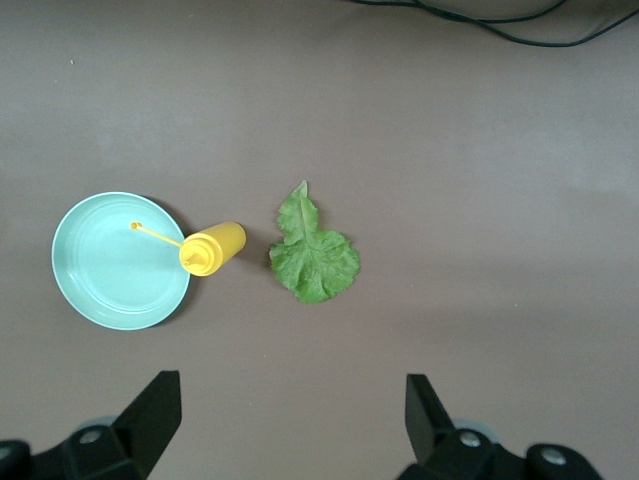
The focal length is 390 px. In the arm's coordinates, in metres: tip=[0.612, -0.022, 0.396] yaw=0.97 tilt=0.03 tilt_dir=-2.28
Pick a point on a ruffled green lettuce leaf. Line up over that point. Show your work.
Ruffled green lettuce leaf: pixel (315, 255)
Going straight down, the gripper lands at: (319, 253)
Error right in the picture ≈ -0.007 m
Error up in the picture ≈ -0.004 m
Picture right, in the arm's axes = (cos(yaw), sin(yaw)) = (cos(0.97), sin(0.97)) = (0.565, 0.825)
Picture up, in the arm's axes = (-sin(yaw), cos(yaw)) = (-0.825, 0.565)
Move = error right × picture right + error up × picture up = -0.007 × (0.565, 0.825) + (-0.004) × (-0.825, 0.565) = (-0.001, -0.008) m
Goal = tip + move = (0.612, -0.022) + (-0.001, -0.008) = (0.611, -0.030) m
Length of the move = √((-0.001)² + (-0.008)²) = 0.008 m
Lined up to begin with (within 0.02 m)? 0.008 < 0.02, so yes
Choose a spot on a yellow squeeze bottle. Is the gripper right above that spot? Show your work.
Yellow squeeze bottle: pixel (212, 248)
Going straight down, the gripper lands at: (319, 253)
Error right in the picture ≈ -0.111 m
Error up in the picture ≈ 0.026 m
Picture right, in the arm's axes = (cos(yaw), sin(yaw)) = (cos(0.97), sin(0.97)) = (0.565, 0.825)
Picture up, in the arm's axes = (-sin(yaw), cos(yaw)) = (-0.825, 0.565)
Move = error right × picture right + error up × picture up = -0.111 × (0.565, 0.825) + 0.026 × (-0.825, 0.565) = (-0.084, -0.077) m
Goal = tip + move = (0.612, -0.022) + (-0.084, -0.077) = (0.528, -0.099) m
Length of the move = √((-0.084)² + (-0.077)²) = 0.114 m
Lined up (within 0.02 m)? 0.114 ≥ 0.02, so no
